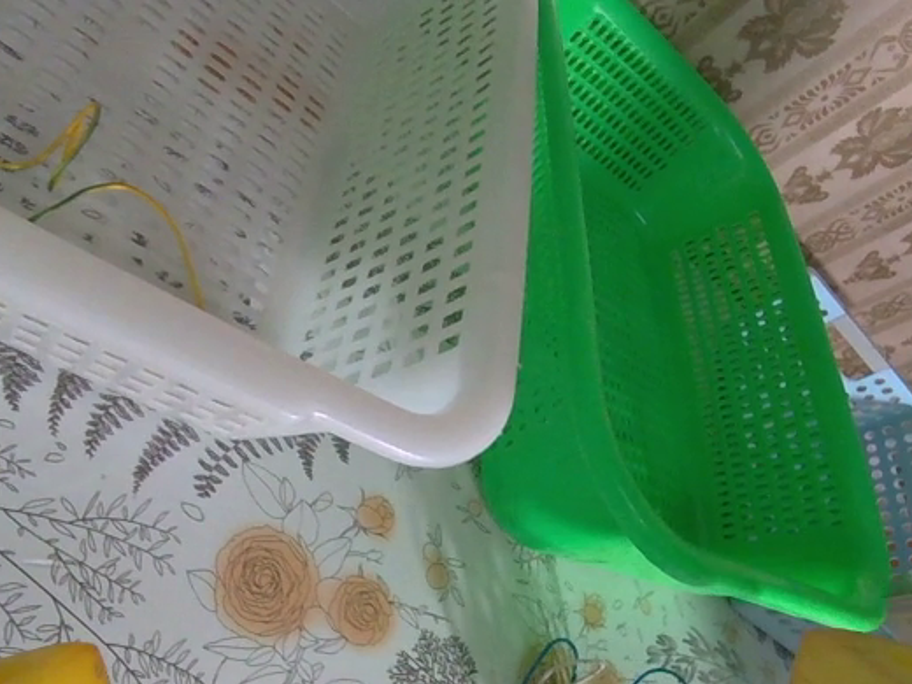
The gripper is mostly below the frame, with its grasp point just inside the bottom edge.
For the green basket at (677, 446), what's the left/right correction for the gripper?
right 6.3 inches
For the white basket at (334, 149), what's the left/right correction for the gripper?
left 2.1 inches
For the flower-print table cover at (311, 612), what's the left/right correction for the gripper?
left 1.9 inches
How far ahead of your fingertips is the white basket at (334, 149), counting only the way the gripper faces?
11.4 inches
What forward advance puts the fingertips level with the green basket at (677, 446)?
13.2 inches
